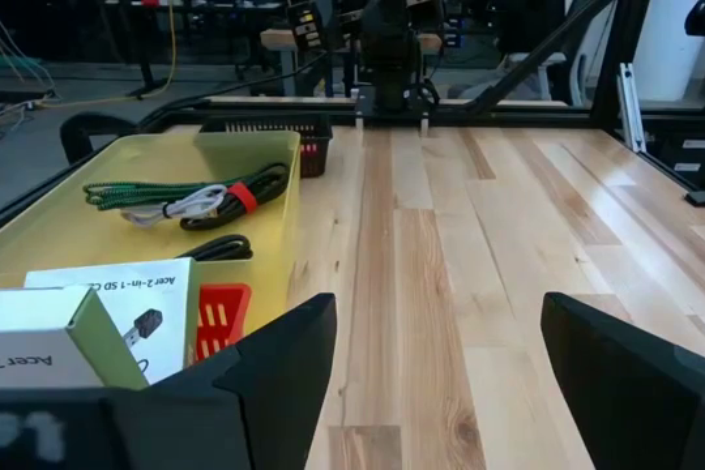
Going 15 inches along the direction the fingers point: short of the yellow tray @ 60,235 still?
no
If the gripper moves 7 inches in the direction it points, is it still short of the red basket @ 223,298, or not?
no
How far does the yellow tray sit to either side of the jaws, in inches? Roughly is fine. Leave out the unit. Positive means right.
-11
How far is the red basket @ 223,298 laterally from where the fingertips are, in inches? Roughly is fine. Leave out the unit. Count right as positive.
-5
